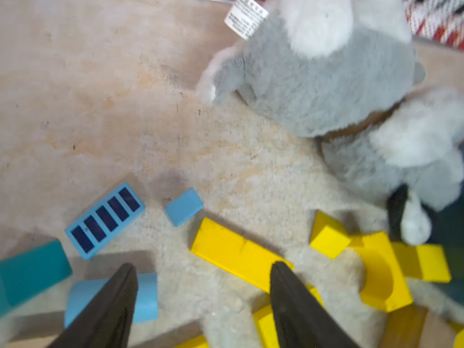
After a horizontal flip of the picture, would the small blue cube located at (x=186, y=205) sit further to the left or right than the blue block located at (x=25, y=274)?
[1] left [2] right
1
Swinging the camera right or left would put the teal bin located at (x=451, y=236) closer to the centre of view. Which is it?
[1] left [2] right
2
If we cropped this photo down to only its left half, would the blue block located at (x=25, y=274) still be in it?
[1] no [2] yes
2
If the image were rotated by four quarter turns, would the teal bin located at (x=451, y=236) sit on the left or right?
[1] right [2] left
1
